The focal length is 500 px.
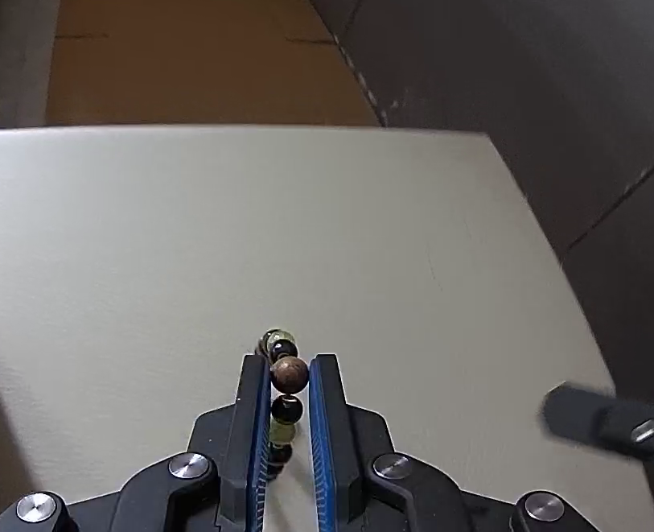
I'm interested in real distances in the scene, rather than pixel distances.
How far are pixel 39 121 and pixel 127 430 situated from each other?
762 millimetres

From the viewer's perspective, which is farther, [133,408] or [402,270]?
[402,270]

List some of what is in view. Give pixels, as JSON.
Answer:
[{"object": "bracelet", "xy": [284, 401]}]

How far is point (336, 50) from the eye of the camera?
1104mm

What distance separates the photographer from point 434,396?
8.68 inches

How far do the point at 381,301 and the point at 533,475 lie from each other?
118mm

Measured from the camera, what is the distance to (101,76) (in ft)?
2.701

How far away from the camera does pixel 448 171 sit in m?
0.304

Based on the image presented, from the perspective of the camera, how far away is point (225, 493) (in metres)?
0.074

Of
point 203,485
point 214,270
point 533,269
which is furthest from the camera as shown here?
point 533,269

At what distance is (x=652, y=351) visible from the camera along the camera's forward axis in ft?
1.739

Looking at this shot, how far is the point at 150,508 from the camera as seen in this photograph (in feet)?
0.218

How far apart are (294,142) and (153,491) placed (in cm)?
22.8

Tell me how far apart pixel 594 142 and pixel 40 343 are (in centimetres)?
65.5

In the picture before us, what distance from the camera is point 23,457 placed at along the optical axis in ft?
0.478

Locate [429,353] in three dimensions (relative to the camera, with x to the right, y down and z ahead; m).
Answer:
(0.049, 0.042, 0.232)

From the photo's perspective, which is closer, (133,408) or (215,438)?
(215,438)

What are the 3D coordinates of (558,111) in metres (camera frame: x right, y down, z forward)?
(0.331, -0.212, 0.624)
